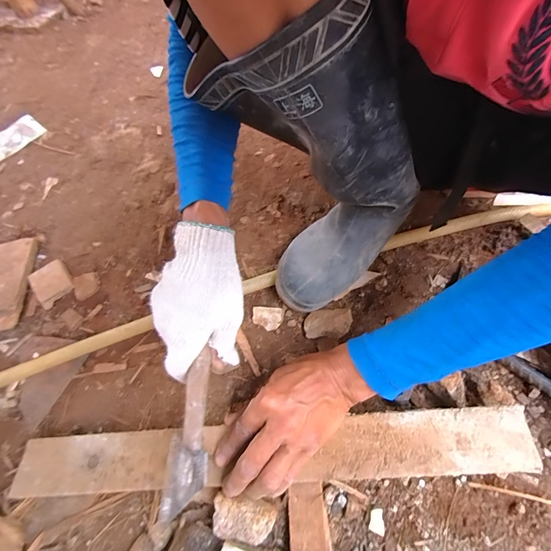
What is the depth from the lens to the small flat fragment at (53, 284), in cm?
47.3
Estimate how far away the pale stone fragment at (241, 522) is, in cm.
29.7
